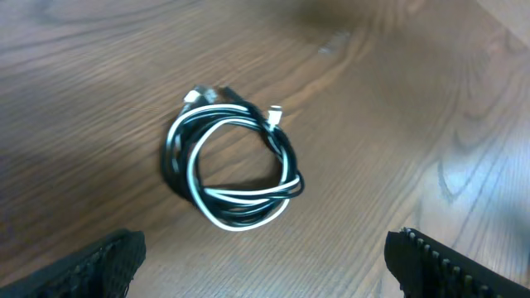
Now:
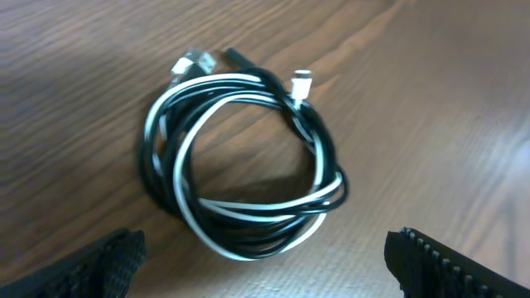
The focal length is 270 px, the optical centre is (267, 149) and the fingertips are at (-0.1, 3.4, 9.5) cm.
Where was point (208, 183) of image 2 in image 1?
[208, 178]
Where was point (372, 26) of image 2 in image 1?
[328, 75]
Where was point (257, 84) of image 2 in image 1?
[244, 112]
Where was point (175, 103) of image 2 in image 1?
[188, 122]
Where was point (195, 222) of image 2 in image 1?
[201, 201]
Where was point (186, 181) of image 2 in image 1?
[195, 175]
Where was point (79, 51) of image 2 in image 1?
[118, 81]
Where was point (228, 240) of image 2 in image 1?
[222, 215]
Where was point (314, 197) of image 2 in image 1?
[281, 188]
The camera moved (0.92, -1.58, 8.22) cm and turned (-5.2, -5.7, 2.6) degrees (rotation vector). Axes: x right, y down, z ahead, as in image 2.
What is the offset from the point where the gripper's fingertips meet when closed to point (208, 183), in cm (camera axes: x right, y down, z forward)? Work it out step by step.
In image 1: (208, 178)
Lens distortion: small
Without the rotation = (208, 178) rotated by (5.2, 5.7, -2.6) degrees = (237, 155)
Parallax in x = 237 - 208 = 29 px
Pixels from centre = 237 - 267 = -30 px
Depth = (focal length * move right - pixels from centre * move ahead) / parallax = (270 * 0.92 - (-30) * 8.22) / 29 = (248.4 - (-246.6)) / 29 = 495 / 29 = 17.1 cm
Right of the camera = (x - centre x) * depth / focal length = (208 - 267) * 17.1 / 270 = -3.7 cm
Down from the camera = (y - centre y) * depth / focal length = (183 - 149) * 17.1 / 270 = 2.2 cm
From the fingertips = (right, down, depth) - fingertips = (-3.7, 2.2, 17.1) - (-0.1, 3.4, 9.5) = (-3.6, -1.2, 7.6) cm
If I closed now, would that point be between the fingertips? no
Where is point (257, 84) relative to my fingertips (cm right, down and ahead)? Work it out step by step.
In image 1: (244, 112)
Lens distortion: small
Without the rotation = (244, 112) rotated by (5.2, 5.7, -2.6) degrees = (269, 87)
Parallax in x = 269 - 257 = 12 px
Pixels from centre = 269 - 267 = 2 px
Depth = (focal length * move right - pixels from centre * move ahead) / parallax = (270 * 0.92 - 2 * 8.22) / 12 = (248.4 - 16.44) / 12 = 231.96 / 12 = 19.3 cm
Right of the camera = (x - centre x) * depth / focal length = (257 - 267) * 19.3 / 270 = -0.7 cm
Down from the camera = (y - centre y) * depth / focal length = (84 - 149) * 19.3 / 270 = -4.6 cm
From the fingertips = (right, down, depth) - fingertips = (-0.7, -4.6, 19.3) - (-0.1, 3.4, 9.5) = (-0.6, -8.0, 9.8) cm
If I closed now, would that point be between the fingertips? no
